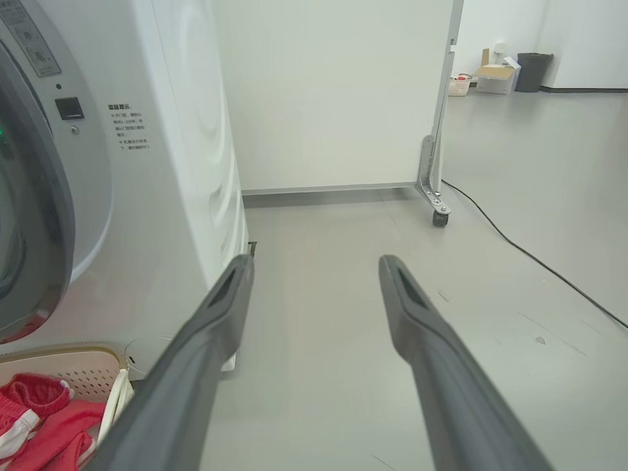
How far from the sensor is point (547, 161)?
4.148 ft

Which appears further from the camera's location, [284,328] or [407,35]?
[407,35]

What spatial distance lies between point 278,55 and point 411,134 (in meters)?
0.401

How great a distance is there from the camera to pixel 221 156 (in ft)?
1.718

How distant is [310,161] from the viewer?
2.938 ft

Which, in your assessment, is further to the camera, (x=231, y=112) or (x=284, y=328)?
(x=231, y=112)

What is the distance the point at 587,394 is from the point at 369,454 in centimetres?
34.3

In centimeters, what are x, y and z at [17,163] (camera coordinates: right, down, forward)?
(-20.4, -4.9, 20.8)

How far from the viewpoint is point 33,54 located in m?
0.245

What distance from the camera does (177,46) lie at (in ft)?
1.056

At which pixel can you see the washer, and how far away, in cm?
(173,163), 29.9 cm

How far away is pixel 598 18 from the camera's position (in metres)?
2.128

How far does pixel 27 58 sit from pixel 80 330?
1.024 ft

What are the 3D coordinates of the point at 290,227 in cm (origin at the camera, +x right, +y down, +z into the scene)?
(-6.6, -2.3, 89.4)

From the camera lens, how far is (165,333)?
42.0 centimetres

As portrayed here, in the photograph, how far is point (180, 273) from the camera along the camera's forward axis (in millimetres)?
370

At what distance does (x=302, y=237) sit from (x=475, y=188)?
62.6cm

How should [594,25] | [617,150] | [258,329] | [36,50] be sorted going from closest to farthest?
[36,50]
[258,329]
[617,150]
[594,25]
